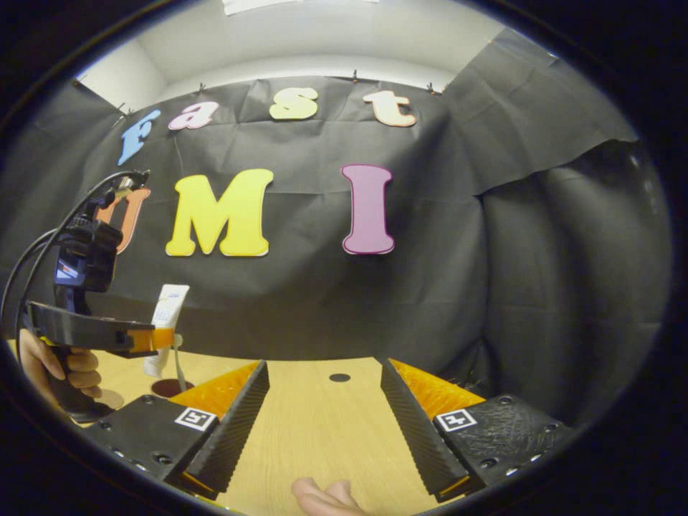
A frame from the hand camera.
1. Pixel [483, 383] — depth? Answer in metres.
0.587 metres
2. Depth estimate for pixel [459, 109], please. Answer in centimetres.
67.9 centimetres
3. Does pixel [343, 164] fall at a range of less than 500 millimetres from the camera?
nope
